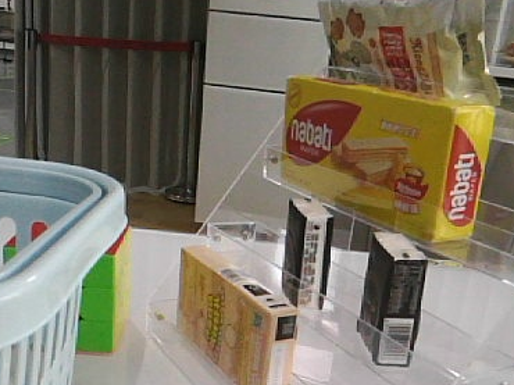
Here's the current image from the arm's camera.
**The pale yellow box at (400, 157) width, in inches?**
3.6

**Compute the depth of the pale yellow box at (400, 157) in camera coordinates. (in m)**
0.475

